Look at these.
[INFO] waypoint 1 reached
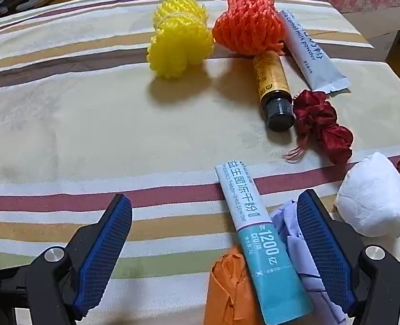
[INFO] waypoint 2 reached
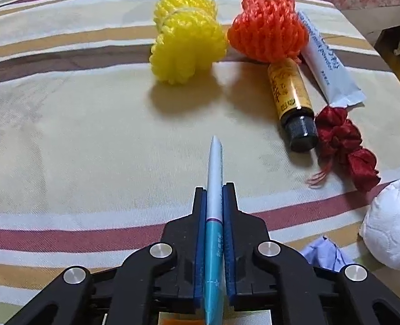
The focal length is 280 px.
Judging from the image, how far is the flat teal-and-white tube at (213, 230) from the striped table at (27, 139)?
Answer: 13 centimetres
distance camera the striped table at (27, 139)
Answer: 15 centimetres
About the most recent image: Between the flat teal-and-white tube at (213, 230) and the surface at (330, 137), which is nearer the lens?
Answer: The flat teal-and-white tube at (213, 230)
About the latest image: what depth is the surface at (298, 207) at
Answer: 15 centimetres
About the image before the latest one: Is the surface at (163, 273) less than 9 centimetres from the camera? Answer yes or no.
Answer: No
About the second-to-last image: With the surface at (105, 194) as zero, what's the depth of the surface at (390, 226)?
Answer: -5 centimetres
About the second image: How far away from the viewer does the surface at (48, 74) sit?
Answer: 19 centimetres
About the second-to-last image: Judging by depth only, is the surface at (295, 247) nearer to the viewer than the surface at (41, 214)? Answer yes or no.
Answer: Yes
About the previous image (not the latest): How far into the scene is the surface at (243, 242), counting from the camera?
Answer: 13 centimetres
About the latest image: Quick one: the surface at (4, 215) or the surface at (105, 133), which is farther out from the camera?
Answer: The surface at (105, 133)
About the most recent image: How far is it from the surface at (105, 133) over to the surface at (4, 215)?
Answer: 8 centimetres
